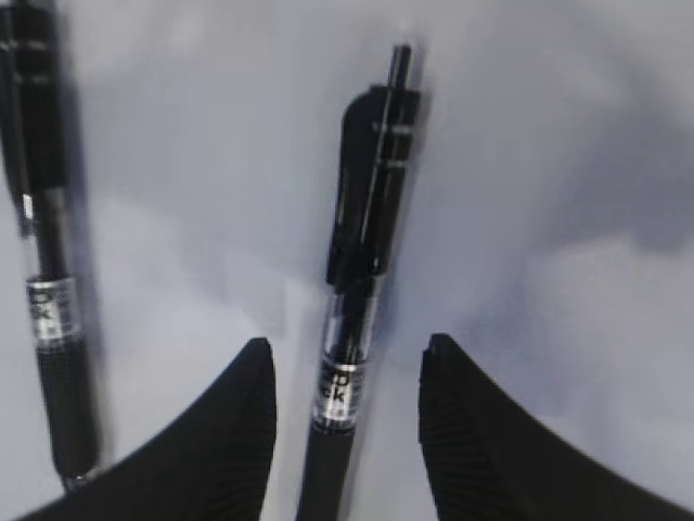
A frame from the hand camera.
Robot, how far forward along the gripper's pointing direction is the black pen at pixel (364, 281) from your fingertips? [inches] Answer in a sentence.
The remaining forward travel before the fingers are even with the black pen at pixel (364, 281) is 0.3 inches.

How much should the hand move in the plane at right angles to the fingers to point right at the black pen at pixel (364, 281)? [inches] Answer in a sentence.
In its own frame, the gripper should go toward the black pen at pixel (364, 281) by 0.2 inches to the right and 0.5 inches up.

